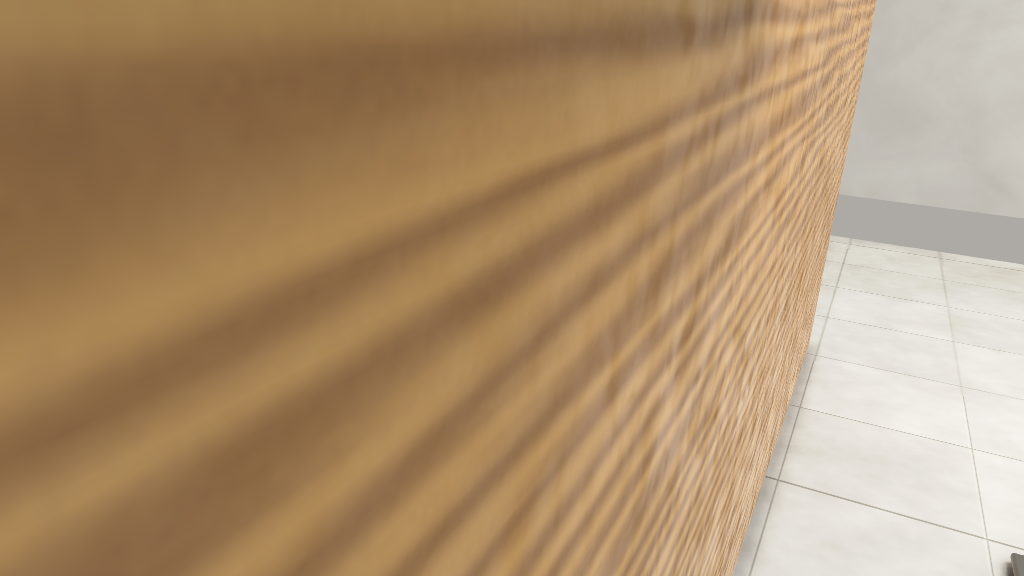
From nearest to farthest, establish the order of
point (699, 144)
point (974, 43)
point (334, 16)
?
point (334, 16), point (699, 144), point (974, 43)

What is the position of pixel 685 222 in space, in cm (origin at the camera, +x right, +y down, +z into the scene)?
(7.8, -2.9, 33.9)

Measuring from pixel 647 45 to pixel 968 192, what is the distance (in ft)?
12.64

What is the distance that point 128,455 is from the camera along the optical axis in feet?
0.30

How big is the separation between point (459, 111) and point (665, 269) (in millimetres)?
195

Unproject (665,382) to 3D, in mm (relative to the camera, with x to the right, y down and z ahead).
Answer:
(75, 46, 367)

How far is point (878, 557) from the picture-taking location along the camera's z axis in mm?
1069

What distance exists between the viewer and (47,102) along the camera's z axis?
0.07 meters

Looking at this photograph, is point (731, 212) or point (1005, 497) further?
point (1005, 497)

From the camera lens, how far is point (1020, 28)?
10.603ft

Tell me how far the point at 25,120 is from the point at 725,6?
1.019 feet

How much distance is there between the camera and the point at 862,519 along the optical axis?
1154 millimetres

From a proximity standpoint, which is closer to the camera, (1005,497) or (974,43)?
(1005,497)

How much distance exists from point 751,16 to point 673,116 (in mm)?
138

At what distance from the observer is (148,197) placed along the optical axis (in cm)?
8.6

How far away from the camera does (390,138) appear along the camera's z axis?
126mm

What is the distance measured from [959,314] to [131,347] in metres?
2.38

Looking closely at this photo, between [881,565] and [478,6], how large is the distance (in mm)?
1137

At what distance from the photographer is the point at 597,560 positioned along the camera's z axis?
0.31m

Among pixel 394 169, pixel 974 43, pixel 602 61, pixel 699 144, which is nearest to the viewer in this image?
pixel 394 169

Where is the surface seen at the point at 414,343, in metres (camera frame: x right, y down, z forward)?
(-0.019, 0.011, 0.146)

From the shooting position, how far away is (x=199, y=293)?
0.10 meters

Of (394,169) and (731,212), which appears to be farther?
(731,212)
